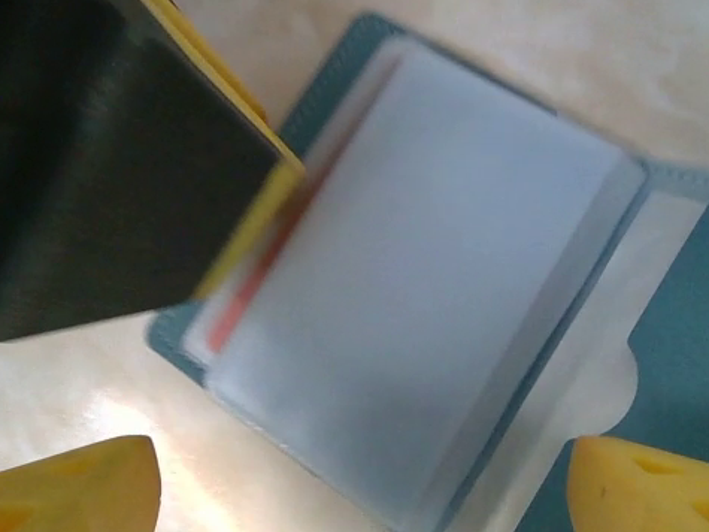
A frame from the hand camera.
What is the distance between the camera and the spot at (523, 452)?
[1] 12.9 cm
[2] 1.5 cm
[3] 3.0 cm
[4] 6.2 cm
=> [1] 12.9 cm
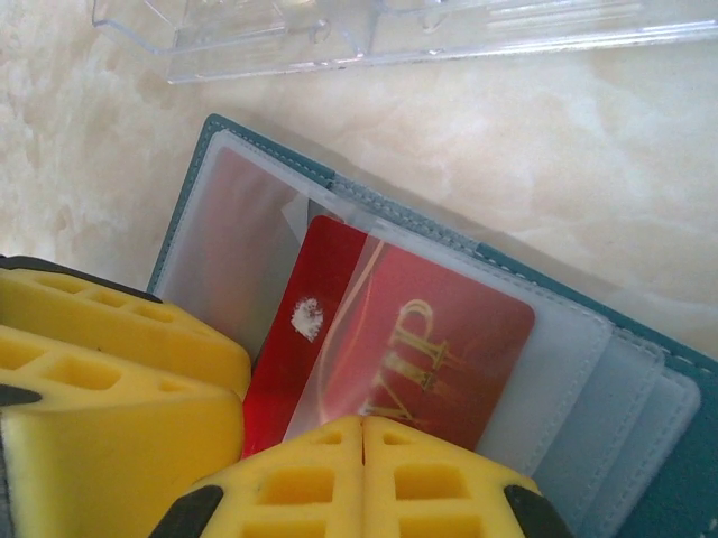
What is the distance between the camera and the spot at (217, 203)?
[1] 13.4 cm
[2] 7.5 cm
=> [1] 13.4 cm
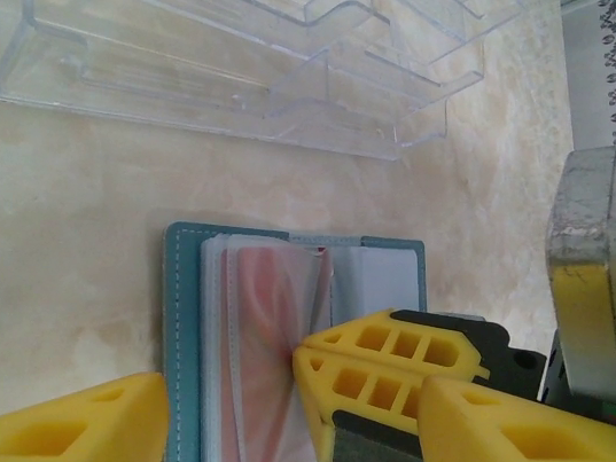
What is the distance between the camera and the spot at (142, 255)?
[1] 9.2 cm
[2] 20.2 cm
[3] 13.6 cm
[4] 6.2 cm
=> [3] 13.6 cm
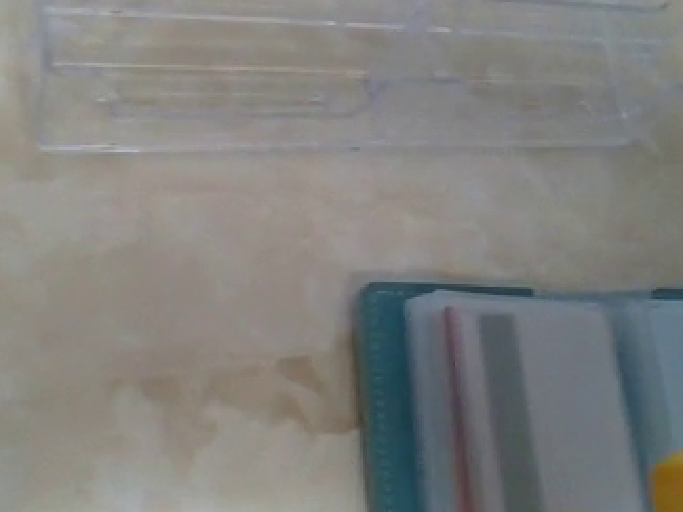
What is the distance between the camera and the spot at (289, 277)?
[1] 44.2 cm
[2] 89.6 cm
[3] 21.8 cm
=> [3] 21.8 cm
